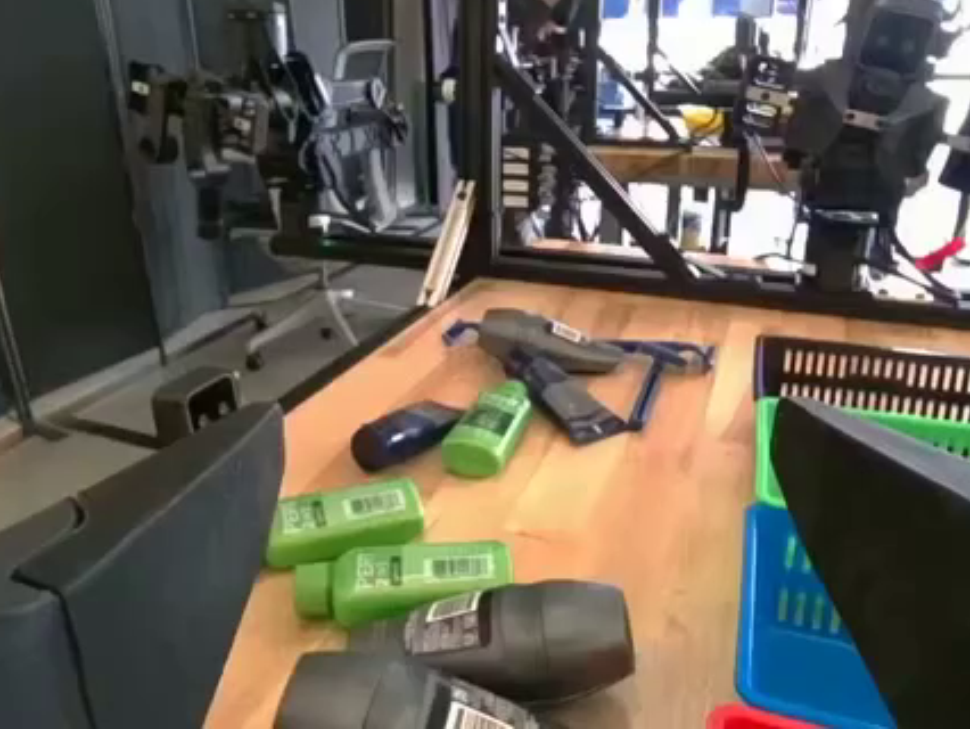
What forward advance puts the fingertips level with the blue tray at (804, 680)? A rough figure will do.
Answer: Approximately 13 centimetres.
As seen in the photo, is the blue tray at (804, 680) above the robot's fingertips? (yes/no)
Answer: No.
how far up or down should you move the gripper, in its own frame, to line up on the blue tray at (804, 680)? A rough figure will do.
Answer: 18 centimetres down.
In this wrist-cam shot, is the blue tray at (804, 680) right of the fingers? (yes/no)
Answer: Yes.
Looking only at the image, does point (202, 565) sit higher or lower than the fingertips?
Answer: Lower.
